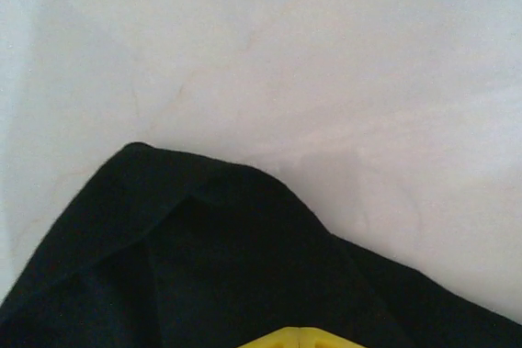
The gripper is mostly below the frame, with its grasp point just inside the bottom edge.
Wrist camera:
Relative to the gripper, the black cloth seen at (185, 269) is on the left.
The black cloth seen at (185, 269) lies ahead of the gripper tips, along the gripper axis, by 3 cm.
